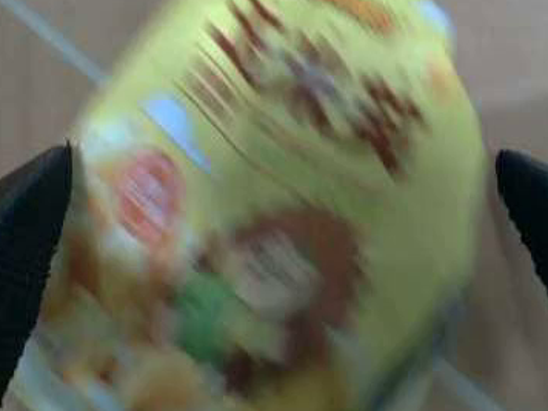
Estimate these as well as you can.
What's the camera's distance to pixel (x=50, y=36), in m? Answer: about 0.148 metres
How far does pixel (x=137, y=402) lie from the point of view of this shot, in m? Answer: about 0.112 metres
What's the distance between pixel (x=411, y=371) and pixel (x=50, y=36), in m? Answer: about 0.126 metres
